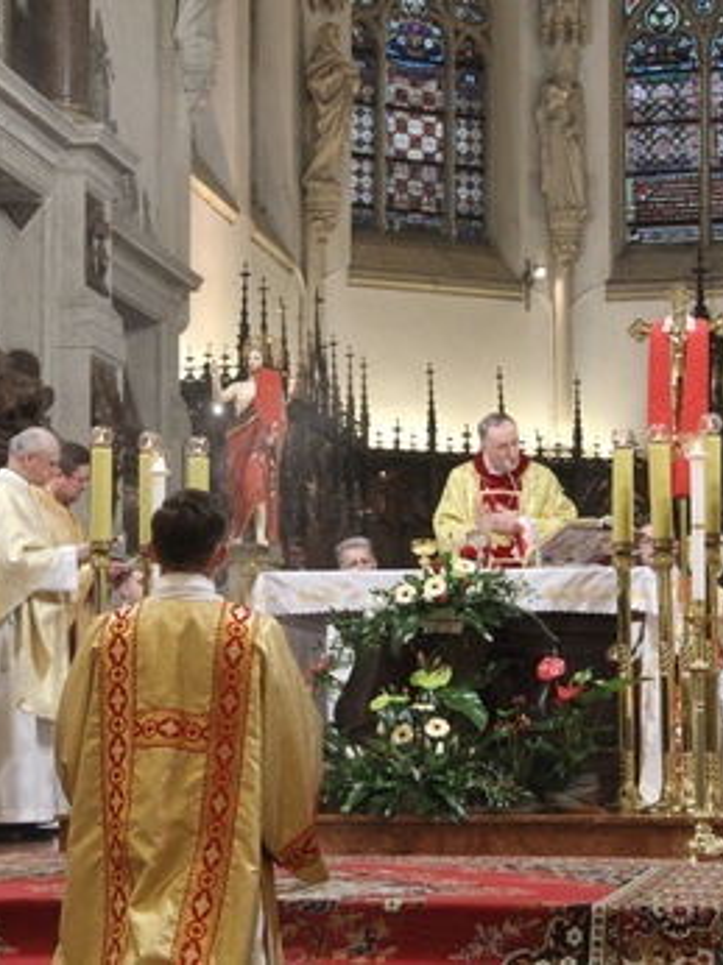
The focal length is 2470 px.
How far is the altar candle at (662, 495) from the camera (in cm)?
882.0
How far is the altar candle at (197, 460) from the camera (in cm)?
898.4
